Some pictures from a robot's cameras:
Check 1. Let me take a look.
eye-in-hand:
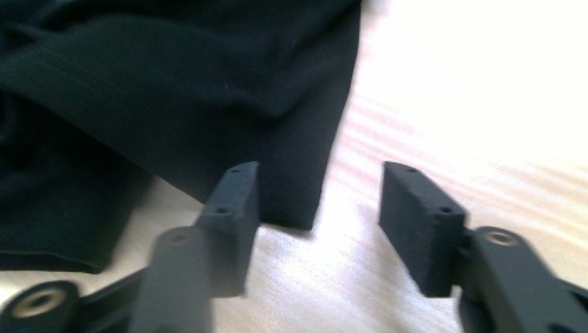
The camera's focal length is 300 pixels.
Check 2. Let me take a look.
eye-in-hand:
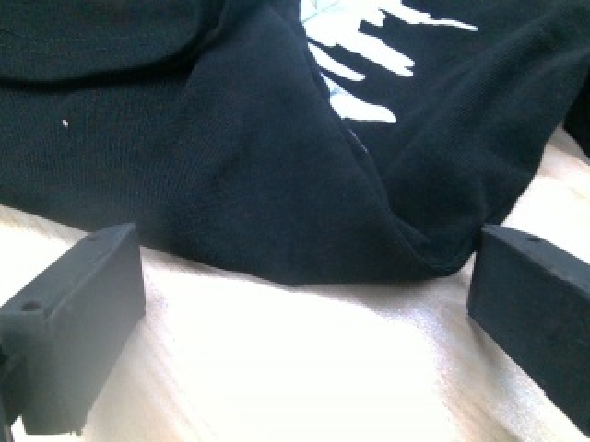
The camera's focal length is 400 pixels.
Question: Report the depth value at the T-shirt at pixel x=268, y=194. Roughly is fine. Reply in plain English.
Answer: Approximately 9cm.

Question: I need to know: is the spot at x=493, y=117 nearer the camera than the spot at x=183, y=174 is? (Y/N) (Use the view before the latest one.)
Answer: N

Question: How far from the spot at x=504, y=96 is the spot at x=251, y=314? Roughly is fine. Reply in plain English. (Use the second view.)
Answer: Roughly 9cm in a straight line.

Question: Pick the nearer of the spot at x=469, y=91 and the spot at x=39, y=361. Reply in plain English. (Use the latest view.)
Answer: The spot at x=39, y=361 is nearer.

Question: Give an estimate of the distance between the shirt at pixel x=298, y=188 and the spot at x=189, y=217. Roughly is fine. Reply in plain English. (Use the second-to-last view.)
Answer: About 4cm apart.

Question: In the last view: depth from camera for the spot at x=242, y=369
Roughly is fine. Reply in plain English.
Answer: That's 9cm.

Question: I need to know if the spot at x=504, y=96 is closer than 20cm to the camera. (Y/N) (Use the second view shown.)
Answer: Y

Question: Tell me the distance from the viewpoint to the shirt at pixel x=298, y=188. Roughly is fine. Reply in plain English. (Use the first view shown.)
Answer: Close to 10cm.

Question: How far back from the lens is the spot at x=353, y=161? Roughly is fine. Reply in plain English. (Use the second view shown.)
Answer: Its depth is about 9cm.

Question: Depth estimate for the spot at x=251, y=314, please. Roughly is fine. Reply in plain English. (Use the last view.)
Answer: Around 10cm.

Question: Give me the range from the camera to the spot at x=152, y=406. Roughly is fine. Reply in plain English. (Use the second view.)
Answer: It's about 9cm away.

